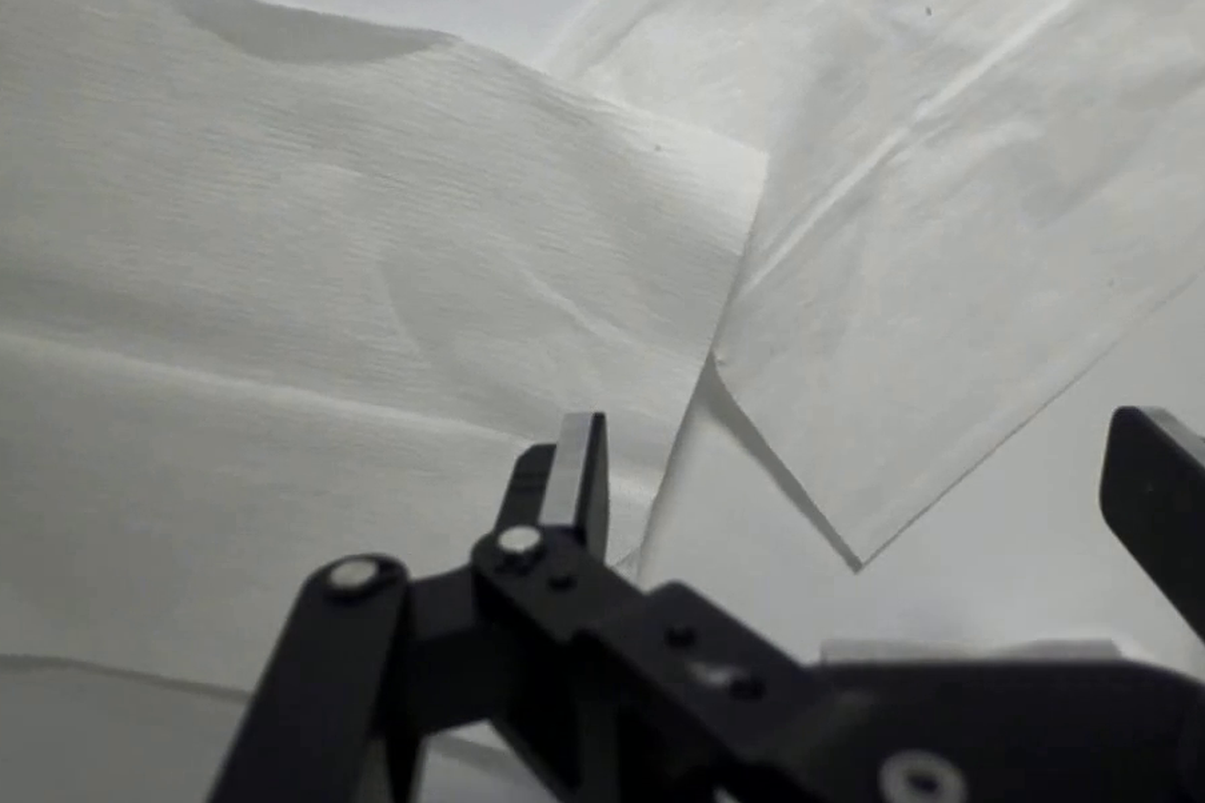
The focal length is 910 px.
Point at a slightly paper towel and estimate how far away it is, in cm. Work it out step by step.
Pixel: (260, 252)
Edges: (92, 661), (301, 12)
Size in the image = √((301 - 92)² + (661 - 12)²) = 682 px
Real size ≈ 15.4 cm
Depth = focal length × real size / size in the image = 910 × 15.4 / 682 = 20.5 cm
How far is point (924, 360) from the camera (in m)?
0.23
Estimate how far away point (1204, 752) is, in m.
0.07
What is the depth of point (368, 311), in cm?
20.2
